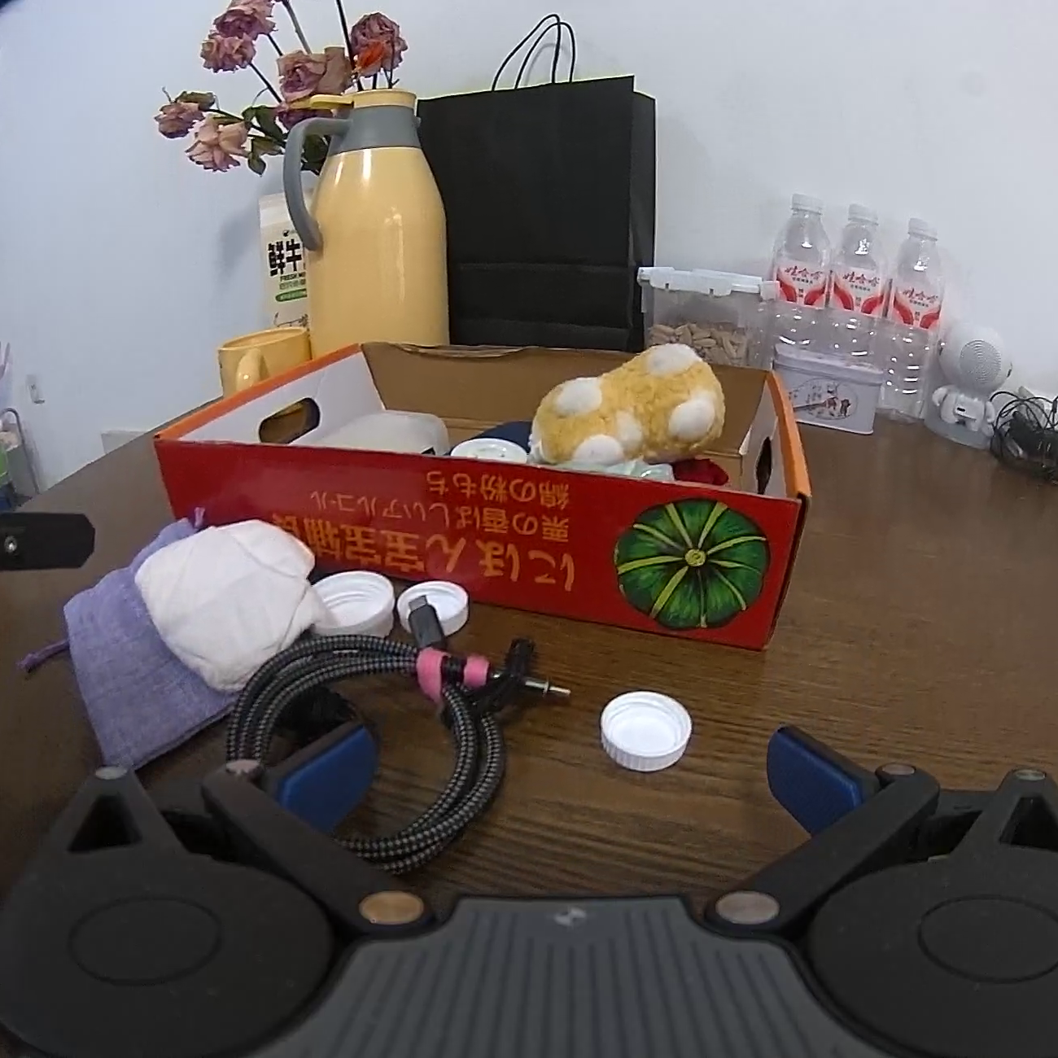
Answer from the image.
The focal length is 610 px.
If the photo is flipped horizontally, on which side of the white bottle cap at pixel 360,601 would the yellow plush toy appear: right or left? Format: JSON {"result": "left"}
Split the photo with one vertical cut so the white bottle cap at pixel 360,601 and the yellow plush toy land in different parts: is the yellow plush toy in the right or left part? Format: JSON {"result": "right"}
